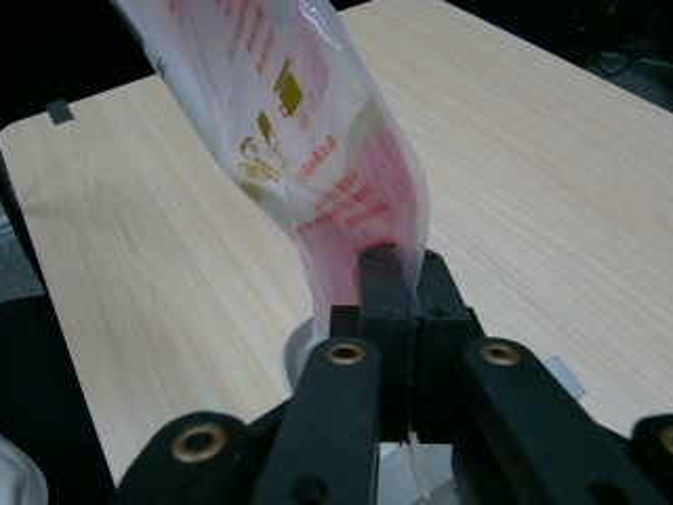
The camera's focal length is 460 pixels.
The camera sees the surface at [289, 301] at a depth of 13.7 in.
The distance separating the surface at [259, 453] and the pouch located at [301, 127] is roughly 3.4 in.
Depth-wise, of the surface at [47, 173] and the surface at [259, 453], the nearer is the surface at [259, 453].
